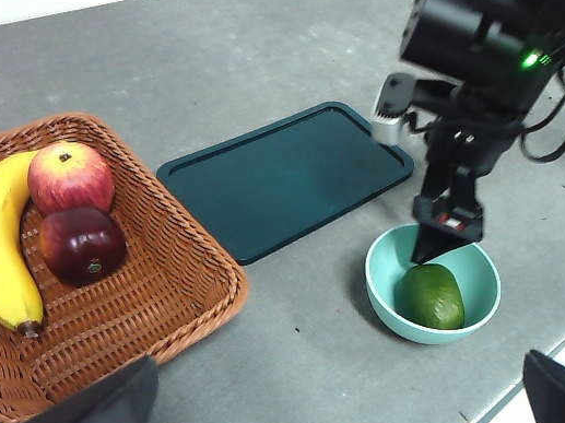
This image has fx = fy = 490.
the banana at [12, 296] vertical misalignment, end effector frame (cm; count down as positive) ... 9.6
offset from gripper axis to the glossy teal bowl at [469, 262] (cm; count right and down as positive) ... 11.8, 10.7
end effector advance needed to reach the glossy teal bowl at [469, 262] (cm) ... 32.8
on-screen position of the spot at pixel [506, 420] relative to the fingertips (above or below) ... below
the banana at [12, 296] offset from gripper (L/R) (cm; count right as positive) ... -25.1
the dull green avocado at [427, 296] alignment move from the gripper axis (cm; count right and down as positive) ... 7.4, 12.4
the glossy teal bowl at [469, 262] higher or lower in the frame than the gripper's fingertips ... higher
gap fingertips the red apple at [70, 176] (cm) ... 39.5
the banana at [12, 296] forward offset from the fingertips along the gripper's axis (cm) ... 23.5
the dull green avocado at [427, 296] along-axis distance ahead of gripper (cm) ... 29.1
